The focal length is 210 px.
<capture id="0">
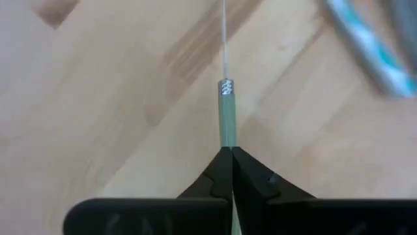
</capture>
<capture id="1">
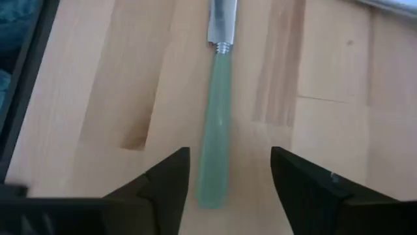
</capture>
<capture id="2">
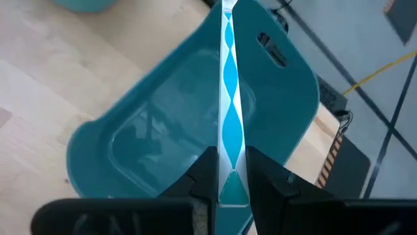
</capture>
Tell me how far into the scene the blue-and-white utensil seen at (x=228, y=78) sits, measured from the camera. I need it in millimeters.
Approximately 132 mm
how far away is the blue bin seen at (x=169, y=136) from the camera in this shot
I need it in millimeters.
Approximately 312 mm
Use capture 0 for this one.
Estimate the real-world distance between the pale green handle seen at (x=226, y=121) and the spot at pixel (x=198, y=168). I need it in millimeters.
Approximately 39 mm
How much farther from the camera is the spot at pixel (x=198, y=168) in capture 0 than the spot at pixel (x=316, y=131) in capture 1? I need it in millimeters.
21 mm
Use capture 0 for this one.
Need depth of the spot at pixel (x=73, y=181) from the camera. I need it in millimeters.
Approximately 147 mm
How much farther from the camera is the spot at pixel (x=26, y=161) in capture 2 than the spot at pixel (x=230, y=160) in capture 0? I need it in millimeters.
159 mm
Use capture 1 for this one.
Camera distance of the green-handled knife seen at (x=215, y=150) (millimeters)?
Approximately 131 mm
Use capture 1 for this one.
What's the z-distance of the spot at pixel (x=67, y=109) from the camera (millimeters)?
Approximately 144 mm
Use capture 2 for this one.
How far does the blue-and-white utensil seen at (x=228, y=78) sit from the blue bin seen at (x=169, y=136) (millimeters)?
Approximately 200 mm
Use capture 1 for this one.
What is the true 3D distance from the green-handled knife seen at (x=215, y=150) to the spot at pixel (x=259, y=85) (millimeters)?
Approximately 50 mm
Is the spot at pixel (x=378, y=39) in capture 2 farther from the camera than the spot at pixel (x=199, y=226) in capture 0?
Yes
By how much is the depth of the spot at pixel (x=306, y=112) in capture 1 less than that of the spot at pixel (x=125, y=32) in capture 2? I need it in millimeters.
167 mm
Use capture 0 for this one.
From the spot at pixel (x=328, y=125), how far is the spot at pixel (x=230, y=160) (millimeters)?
Approximately 103 mm
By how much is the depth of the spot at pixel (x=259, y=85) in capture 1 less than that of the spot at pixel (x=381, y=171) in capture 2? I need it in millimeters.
1549 mm
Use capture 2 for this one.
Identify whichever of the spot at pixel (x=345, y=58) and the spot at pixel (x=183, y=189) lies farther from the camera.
The spot at pixel (x=345, y=58)
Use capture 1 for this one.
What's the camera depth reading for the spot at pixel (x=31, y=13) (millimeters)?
Approximately 159 mm
